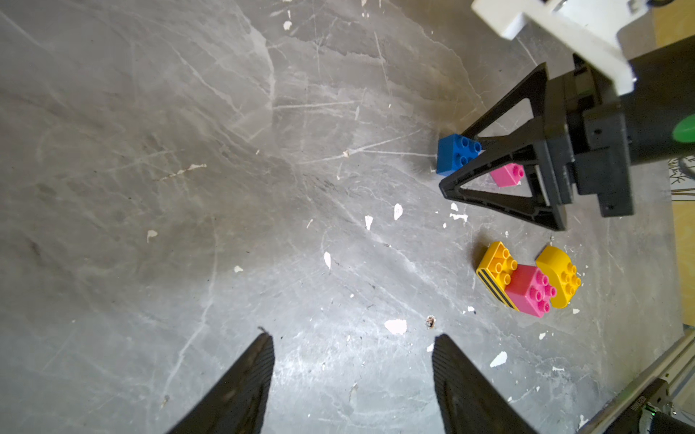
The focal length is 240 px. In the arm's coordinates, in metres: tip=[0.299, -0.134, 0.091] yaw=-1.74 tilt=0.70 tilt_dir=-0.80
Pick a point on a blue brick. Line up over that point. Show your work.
Blue brick: pixel (456, 152)
Where the gripper would land: (297, 298)
Error right in the image: about 0.128 m
Error up in the image: about 0.104 m
Image right, in the arm's axes = (cos(yaw), sin(yaw)) = (cos(-1.74), sin(-1.74)) = (-0.168, -0.986)
Image up, in the arm's axes = (-sin(yaw), cos(yaw)) = (0.986, -0.168)
Move = error right * image right + error up * image up = 0.128 * (-0.168, -0.986) + 0.104 * (0.986, -0.168) = (0.081, -0.144) m
New position = tip + move = (0.299, -0.134) + (0.081, -0.144) = (0.380, -0.278) m
Distance to move = sqrt(0.081^2 + (-0.144)^2) = 0.165 m
Lined up to begin with (within 0.02 m)? 0.165 >= 0.02, so no
